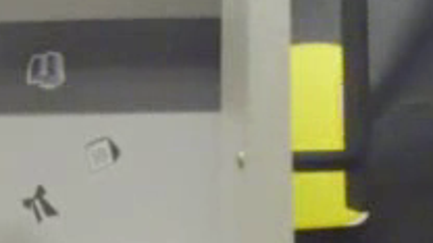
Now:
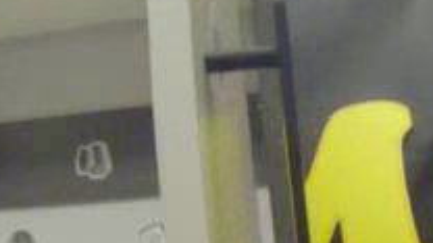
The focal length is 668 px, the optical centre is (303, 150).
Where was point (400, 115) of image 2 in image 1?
[343, 60]
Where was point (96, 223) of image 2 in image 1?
[42, 134]
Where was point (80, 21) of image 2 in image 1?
out of view
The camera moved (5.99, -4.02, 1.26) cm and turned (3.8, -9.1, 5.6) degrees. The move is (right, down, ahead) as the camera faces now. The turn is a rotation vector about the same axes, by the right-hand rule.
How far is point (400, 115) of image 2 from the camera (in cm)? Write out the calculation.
In image 1: (343, 60)
Lens distortion: too large to triangulate
Depth by eye ≈ 96.7 cm
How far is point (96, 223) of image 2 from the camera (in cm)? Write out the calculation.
In image 1: (42, 134)
Lens distortion: too large to triangulate
Depth by eye ≈ 75.2 cm
